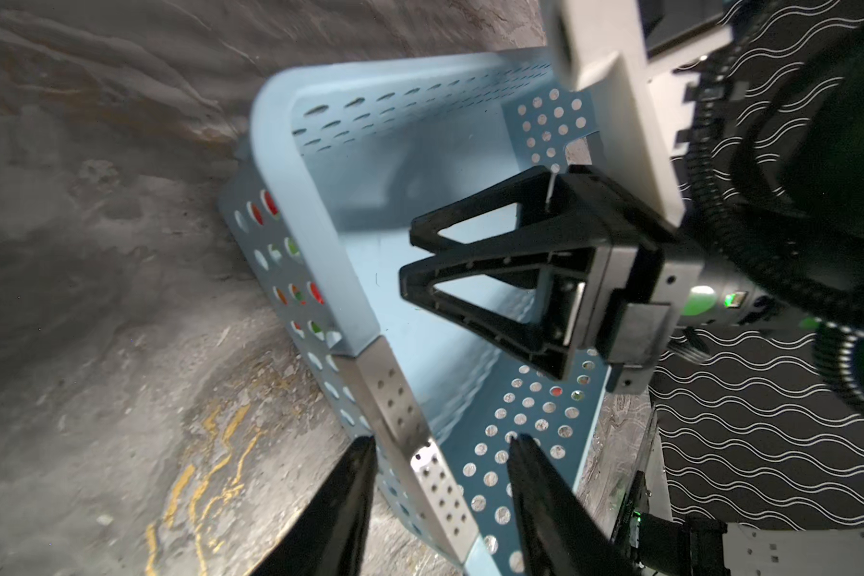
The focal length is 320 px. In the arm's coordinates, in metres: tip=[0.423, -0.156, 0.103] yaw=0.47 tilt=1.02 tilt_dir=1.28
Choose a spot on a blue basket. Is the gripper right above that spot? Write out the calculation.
Blue basket: pixel (455, 137)
Going straight down, the gripper lands at: (430, 451)
Gap right in the image ≈ 0.099 m
Gap up in the image ≈ 0.180 m
Image right, in the arm's axes = (cos(yaw), sin(yaw)) = (cos(0.47), sin(0.47)) = (0.892, 0.453)
Image up, in the arm's axes = (-sin(yaw), cos(yaw)) = (-0.453, 0.892)
Move = gap right × image right + gap up × image up = 0.099 × (0.892, 0.453) + 0.180 × (-0.453, 0.892) = (0.007, 0.205) m
New position = tip + move = (0.423, -0.156) + (0.007, 0.205) = (0.430, 0.049) m
Length of the move = √(0.007² + 0.205²) = 0.205 m
Lined up (within 0.02 m)? 0.205 ≥ 0.02, so no
